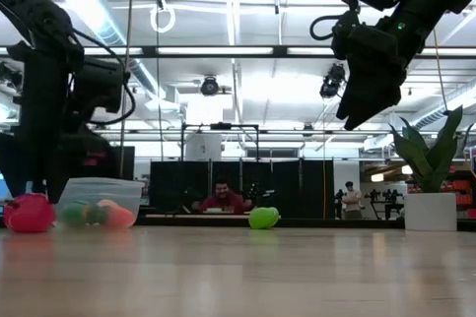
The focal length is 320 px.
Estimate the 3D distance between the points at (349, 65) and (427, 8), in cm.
11.7
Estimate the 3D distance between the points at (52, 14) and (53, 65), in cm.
7.0
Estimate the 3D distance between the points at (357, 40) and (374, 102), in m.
0.13
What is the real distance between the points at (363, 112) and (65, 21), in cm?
45.4
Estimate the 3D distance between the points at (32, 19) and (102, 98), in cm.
13.3
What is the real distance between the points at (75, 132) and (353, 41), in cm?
36.5
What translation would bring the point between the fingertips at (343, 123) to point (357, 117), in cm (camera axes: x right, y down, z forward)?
2.7, -1.2, 2.0
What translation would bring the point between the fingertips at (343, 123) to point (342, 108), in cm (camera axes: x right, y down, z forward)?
-1.2, -1.4, -3.3
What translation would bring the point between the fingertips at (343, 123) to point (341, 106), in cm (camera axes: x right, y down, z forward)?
-1.3, -1.7, -3.2
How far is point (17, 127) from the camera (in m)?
0.45
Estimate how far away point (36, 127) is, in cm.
43.6
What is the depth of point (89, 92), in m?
0.48
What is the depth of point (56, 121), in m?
0.46
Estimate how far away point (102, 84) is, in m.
0.48
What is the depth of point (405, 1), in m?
0.41
